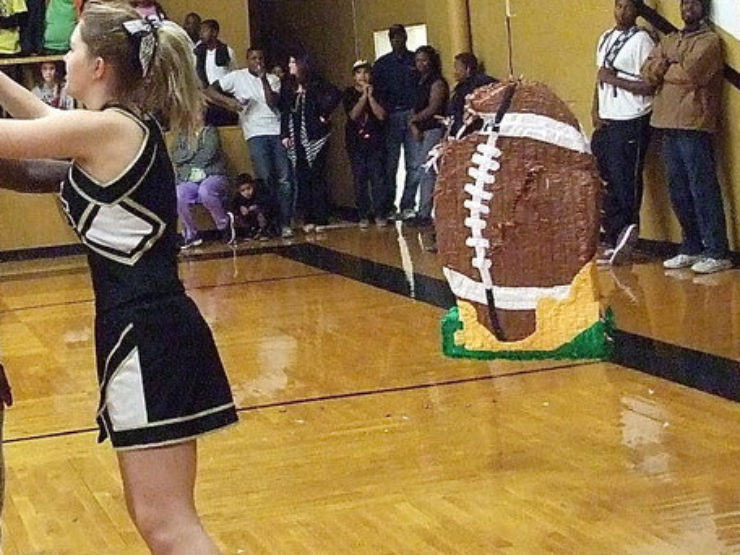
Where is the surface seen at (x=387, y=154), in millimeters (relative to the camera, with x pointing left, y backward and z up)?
(-139, -12265, 1040)

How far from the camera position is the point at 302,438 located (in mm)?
5236

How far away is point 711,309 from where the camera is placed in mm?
7337

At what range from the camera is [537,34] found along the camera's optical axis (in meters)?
10.6

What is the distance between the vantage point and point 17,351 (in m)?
7.50

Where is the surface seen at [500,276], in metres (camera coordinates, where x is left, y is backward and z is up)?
(-0.50, -5.69, 0.01)

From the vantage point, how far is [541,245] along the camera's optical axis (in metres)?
5.60

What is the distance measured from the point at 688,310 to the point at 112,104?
5.00m

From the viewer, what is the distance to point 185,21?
13156 millimetres

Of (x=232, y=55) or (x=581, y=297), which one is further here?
(x=232, y=55)

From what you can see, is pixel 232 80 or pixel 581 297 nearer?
pixel 581 297

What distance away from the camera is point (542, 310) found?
587 cm

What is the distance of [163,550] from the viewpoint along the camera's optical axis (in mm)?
2810

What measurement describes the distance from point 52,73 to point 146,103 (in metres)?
9.05

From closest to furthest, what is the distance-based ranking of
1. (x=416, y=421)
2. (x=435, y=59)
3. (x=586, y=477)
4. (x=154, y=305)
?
(x=154, y=305) < (x=586, y=477) < (x=416, y=421) < (x=435, y=59)

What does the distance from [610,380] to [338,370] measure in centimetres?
122

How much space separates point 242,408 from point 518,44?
5993 millimetres

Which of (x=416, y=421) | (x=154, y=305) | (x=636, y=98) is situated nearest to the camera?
(x=154, y=305)

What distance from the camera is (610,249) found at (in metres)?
9.60

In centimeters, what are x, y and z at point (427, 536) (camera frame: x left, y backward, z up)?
(-15, -412, -71)

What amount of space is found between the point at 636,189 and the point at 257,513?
5563mm

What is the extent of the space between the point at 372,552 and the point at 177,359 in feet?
4.66

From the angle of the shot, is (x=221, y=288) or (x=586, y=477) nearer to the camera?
(x=586, y=477)
